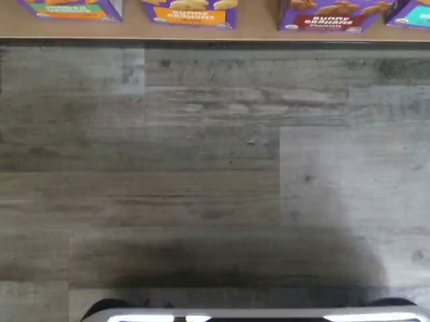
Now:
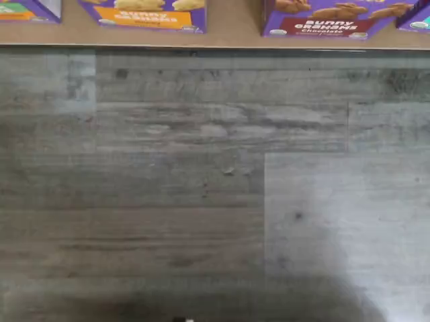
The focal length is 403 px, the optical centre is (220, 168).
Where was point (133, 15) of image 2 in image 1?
[182, 13]
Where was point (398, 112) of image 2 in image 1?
[388, 93]
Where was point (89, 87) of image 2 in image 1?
[139, 74]
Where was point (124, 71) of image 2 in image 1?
[167, 61]
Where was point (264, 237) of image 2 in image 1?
[279, 195]
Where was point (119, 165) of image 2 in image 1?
[162, 136]
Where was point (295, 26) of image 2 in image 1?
[305, 21]
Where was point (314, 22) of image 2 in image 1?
[319, 18]
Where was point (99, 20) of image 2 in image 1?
[154, 19]
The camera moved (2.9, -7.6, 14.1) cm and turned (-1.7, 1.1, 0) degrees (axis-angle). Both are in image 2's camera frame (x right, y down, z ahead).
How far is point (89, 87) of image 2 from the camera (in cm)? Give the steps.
Match in image 1: (139, 74)
Lens distortion: small
Without the rotation = (139, 74) rotated by (1.7, -1.1, 0) degrees = (130, 61)
Shift in x = 130 − 89 = 41 px
Pixels from centre = 130 − 220 = -90 px
Depth = (focal length × move right − pixels from centre × move ahead) / shift = (403 × 2.9 − (-90) × 14.1) / 41 = (1168.7 − (-1269)) / 41 = 2437.7 / 41 = 59.5 cm
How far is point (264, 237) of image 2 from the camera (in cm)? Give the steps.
Match in image 1: (279, 195)
Lens distortion: small
Without the rotation = (279, 195) rotated by (1.7, -1.1, 0) degrees = (271, 183)
Shift in y = 183 − 237 = -54 px
Pixels from centre = 183 − 168 = 15 px
Depth = (focal length × move down − pixels from centre × move ahead) / shift = (403 × (-7.6) − 15 × 14.1) / (-54) = (-3062.8 − 211.5) / (-54) = -3274.3 / (-54) = 60.6 cm
